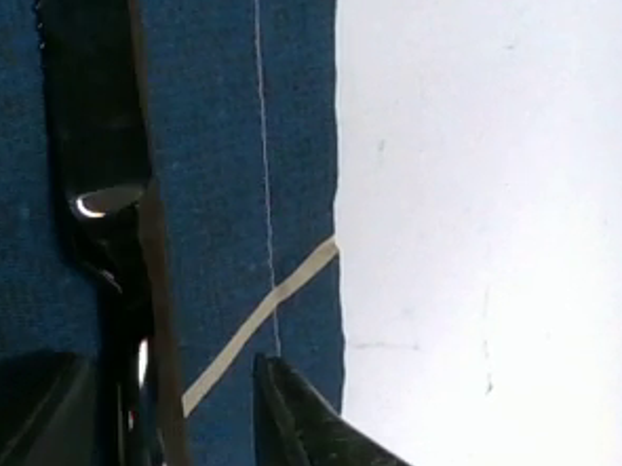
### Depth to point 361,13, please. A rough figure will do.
Roughly 18 cm.

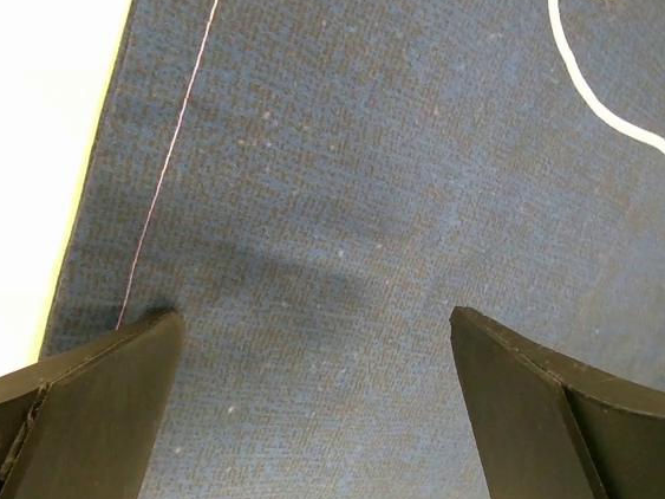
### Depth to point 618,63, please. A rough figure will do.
Roughly 20 cm.

